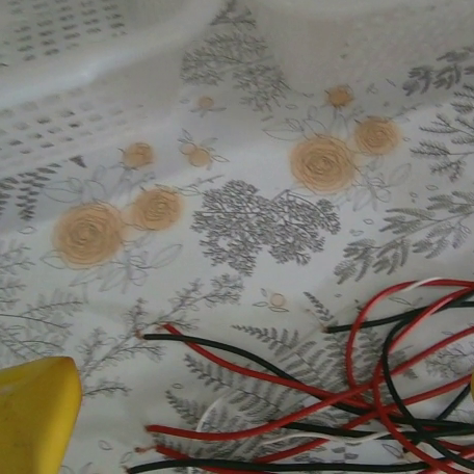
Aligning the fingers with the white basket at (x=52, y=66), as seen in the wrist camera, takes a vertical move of 2.4 inches up.
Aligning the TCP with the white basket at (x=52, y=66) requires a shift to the left.
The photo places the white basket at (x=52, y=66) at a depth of 5.8 inches.
